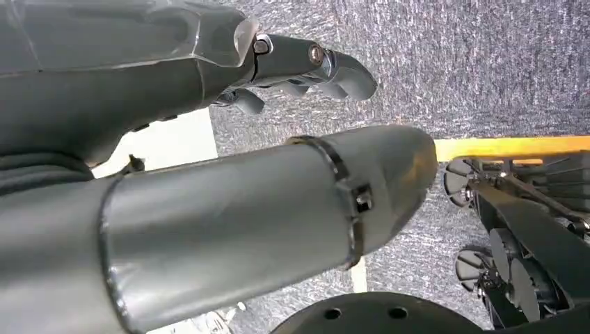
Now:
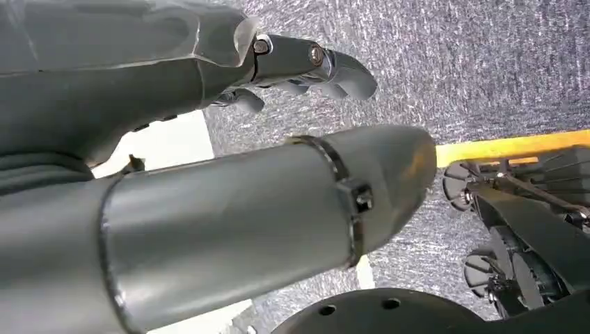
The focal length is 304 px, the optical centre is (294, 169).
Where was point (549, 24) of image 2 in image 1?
[573, 22]
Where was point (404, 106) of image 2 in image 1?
[412, 96]
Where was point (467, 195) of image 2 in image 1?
[467, 192]
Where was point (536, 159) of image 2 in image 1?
[541, 161]
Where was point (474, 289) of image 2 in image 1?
[463, 282]
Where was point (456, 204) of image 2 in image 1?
[455, 200]
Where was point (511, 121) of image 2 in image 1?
[519, 120]
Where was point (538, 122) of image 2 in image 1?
[547, 123]
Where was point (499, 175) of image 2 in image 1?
[502, 174]
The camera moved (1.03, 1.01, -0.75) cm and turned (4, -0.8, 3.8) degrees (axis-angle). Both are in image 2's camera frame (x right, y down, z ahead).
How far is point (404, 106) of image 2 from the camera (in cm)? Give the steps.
In image 1: (412, 96)
Lens distortion: small
Without the rotation = (412, 96) rotated by (-4, 0.8, -3.8) degrees = (411, 110)
Disparity in x = 411 − 404 = 7 px, too small to triangulate
Depth by eye ≈ 60.3 cm
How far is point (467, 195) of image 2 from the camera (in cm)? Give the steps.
In image 1: (467, 192)
Lens distortion: small
Without the rotation = (467, 192) rotated by (-4, 0.8, -3.8) degrees = (476, 202)
Disparity in x = 476 − 467 = 9 px, too small to triangulate
Depth by eye ≈ 49.0 cm
